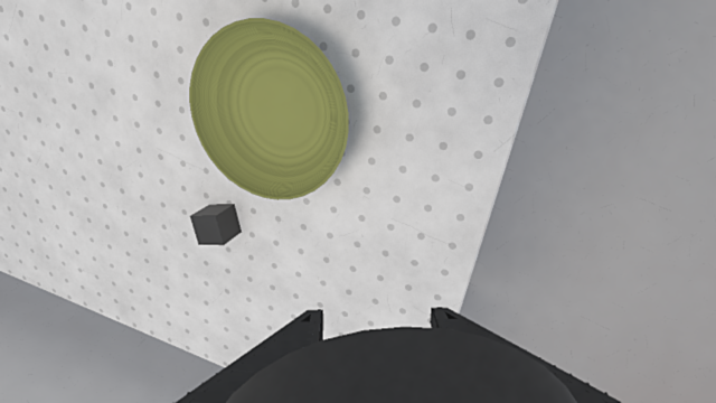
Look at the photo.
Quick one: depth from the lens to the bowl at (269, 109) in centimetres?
46.7 centimeters
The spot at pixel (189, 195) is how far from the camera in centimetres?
55.6 centimeters
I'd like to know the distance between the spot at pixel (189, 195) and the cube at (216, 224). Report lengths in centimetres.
7.8 centimeters
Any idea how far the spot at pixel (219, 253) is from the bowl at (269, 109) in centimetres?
21.7 centimeters
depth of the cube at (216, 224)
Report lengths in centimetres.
50.7 centimeters
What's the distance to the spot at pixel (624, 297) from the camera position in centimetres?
102.4 centimeters
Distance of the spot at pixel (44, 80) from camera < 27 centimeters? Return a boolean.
false
